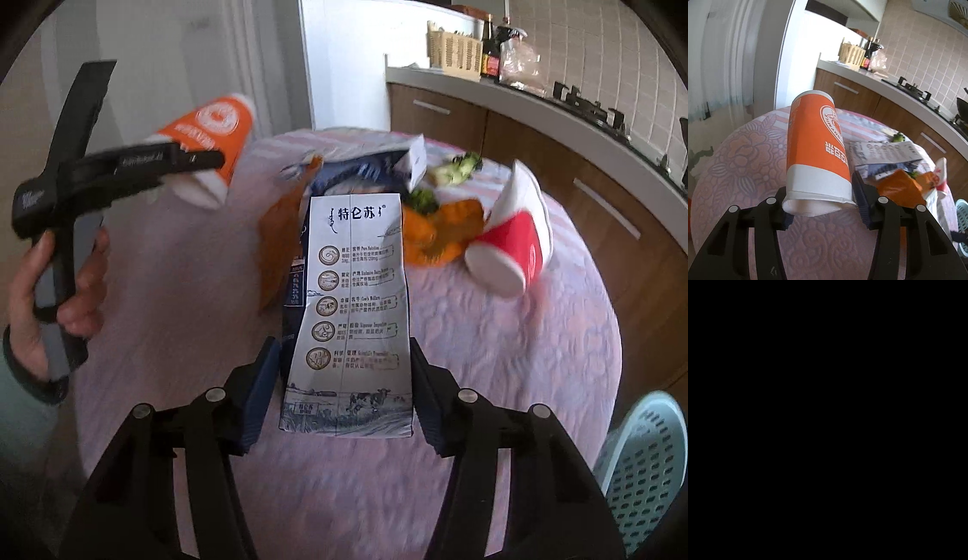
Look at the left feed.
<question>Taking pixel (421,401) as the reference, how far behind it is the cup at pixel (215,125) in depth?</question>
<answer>0.103 m, approximately.</answer>
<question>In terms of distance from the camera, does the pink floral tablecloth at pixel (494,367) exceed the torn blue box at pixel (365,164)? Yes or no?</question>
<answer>No</answer>
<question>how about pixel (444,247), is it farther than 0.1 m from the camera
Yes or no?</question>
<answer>Yes</answer>
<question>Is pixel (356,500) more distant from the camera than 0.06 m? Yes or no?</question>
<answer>Yes</answer>
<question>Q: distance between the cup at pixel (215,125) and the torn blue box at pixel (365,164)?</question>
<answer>0.143 m or so.</answer>
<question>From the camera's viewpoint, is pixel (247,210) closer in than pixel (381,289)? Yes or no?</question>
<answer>No</answer>
